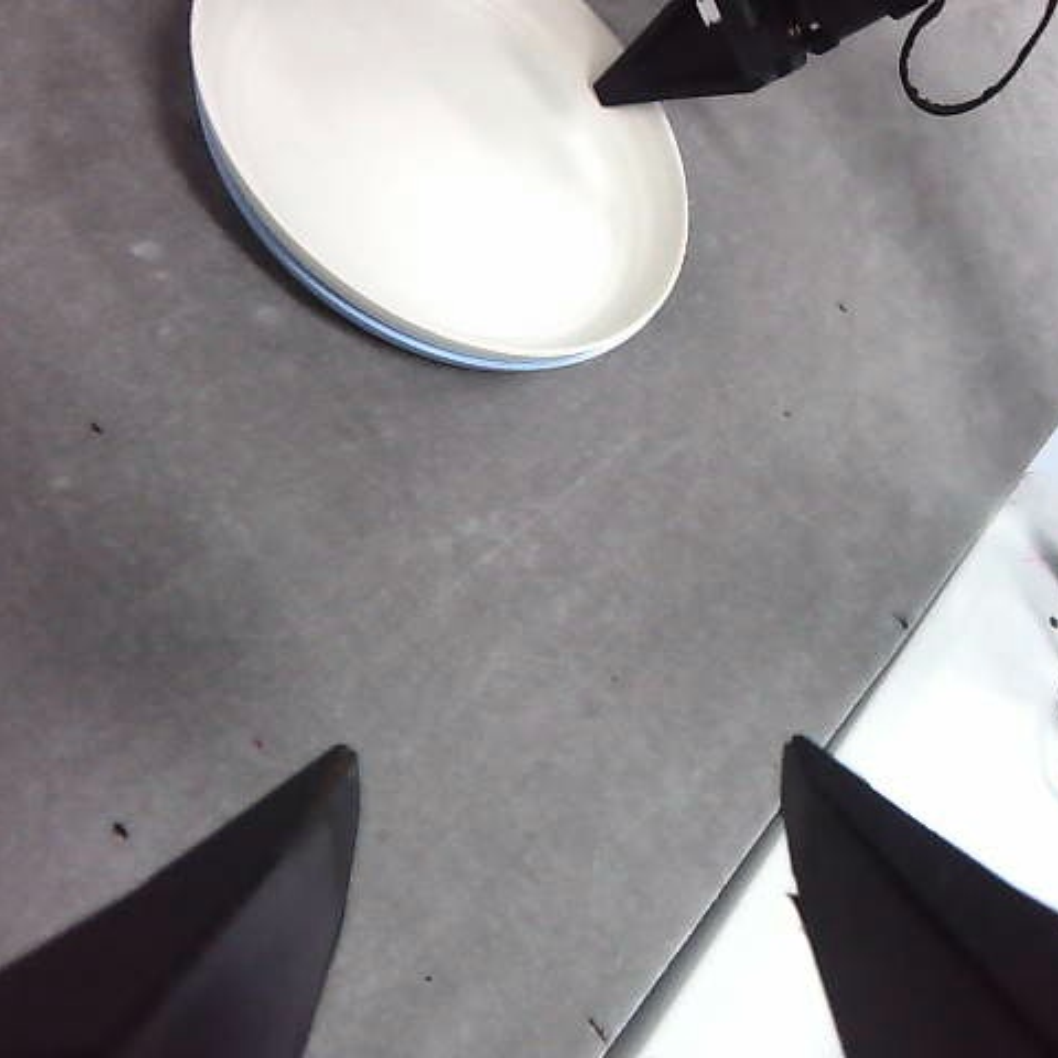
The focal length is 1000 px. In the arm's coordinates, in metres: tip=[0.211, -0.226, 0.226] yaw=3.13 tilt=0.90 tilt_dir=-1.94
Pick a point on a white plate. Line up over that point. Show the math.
White plate: pixel (422, 153)
Going straight down, the gripper lands at: (292, 926)
Offset right in the picture: about 0.013 m
Offset up in the picture: about 0.289 m
Picture right, in the arm's axes = (cos(yaw), sin(yaw)) = (cos(3.13), sin(3.13)) = (-1.000, 0.012)
Picture up, in the arm's axes = (-sin(yaw), cos(yaw)) = (-0.012, -1.000)
Move = offset right * picture right + offset up * picture up = 0.013 * (-1.000, 0.012) + 0.289 * (-0.012, -1.000) = (-0.016, -0.289) m
New position = tip + move = (0.211, -0.226) + (-0.016, -0.289) = (0.195, -0.515) m
Length of the move = sqrt((-0.016)^2 + (-0.289)^2) = 0.289 m
Lined up already (within 0.02 m)? 0.289 >= 0.02, so no
